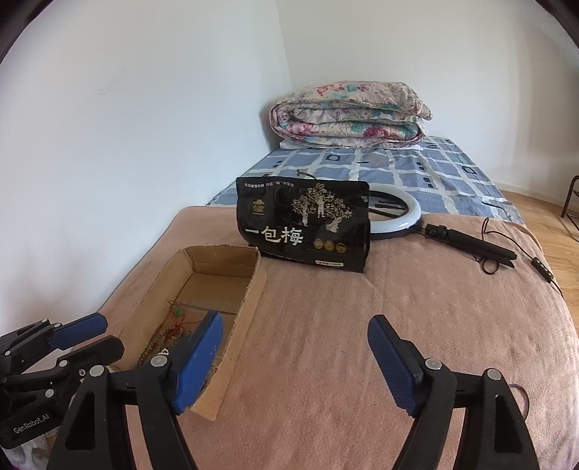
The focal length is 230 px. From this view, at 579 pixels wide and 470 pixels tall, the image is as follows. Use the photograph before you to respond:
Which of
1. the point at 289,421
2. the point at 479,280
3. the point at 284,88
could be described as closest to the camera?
the point at 289,421

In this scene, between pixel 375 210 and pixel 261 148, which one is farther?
pixel 261 148

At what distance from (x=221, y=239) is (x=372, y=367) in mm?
406

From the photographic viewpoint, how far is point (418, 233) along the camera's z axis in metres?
0.41

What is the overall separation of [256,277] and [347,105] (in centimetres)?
89.8

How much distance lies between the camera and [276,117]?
3.270 feet

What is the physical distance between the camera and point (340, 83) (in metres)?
0.89

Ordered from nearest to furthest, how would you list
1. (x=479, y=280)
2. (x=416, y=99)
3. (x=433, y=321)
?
1. (x=433, y=321)
2. (x=479, y=280)
3. (x=416, y=99)

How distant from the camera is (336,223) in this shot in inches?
13.98

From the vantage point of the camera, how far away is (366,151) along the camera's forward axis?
38.01 inches

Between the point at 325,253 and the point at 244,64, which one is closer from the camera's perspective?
the point at 325,253

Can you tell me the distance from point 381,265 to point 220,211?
43.4cm

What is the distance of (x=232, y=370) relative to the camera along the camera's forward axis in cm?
25.5

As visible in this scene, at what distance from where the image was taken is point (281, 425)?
195 mm

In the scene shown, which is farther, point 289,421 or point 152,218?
point 152,218

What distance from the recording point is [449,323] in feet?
0.84

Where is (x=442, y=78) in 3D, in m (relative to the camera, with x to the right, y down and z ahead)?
(0.916, -0.983, 0.959)

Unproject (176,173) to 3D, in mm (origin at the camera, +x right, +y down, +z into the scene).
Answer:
(-332, -185, 614)

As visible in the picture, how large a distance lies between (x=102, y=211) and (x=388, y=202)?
2.269 feet

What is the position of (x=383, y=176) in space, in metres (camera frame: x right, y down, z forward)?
(0.312, -0.200, 0.720)

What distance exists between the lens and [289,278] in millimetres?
387

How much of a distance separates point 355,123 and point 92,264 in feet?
3.57

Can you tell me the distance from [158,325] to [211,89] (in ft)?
2.51
